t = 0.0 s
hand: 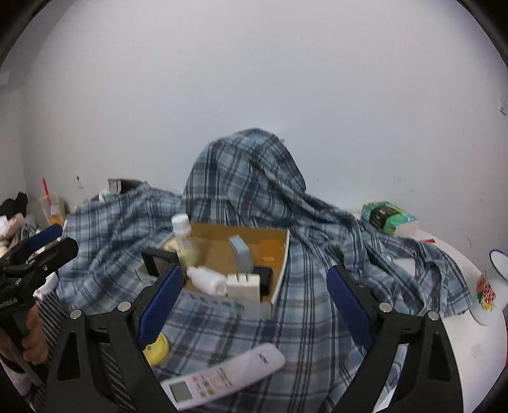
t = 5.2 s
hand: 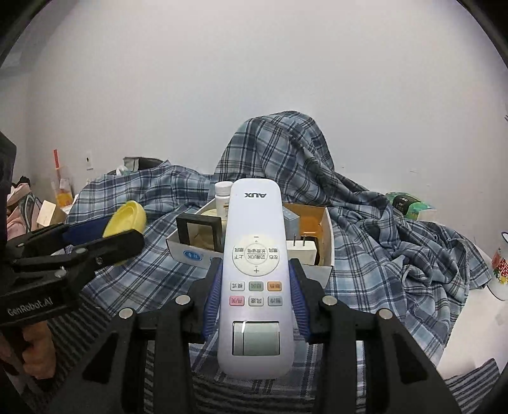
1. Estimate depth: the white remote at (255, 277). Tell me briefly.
About 0.108m from the camera.
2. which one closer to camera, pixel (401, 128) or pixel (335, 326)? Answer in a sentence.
Pixel (335, 326) is closest.
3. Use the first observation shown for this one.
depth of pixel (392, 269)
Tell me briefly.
Depth: 0.243m.
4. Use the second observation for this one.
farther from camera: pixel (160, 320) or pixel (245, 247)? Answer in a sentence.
Pixel (245, 247), it's more distant.
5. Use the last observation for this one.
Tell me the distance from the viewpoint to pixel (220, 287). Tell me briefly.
Estimated at 0.105m.
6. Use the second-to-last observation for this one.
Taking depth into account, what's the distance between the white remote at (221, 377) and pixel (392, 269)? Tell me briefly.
Approximately 0.284m.
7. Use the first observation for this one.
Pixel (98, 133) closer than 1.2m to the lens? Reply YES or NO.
YES.
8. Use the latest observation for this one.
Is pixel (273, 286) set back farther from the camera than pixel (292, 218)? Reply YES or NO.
NO.
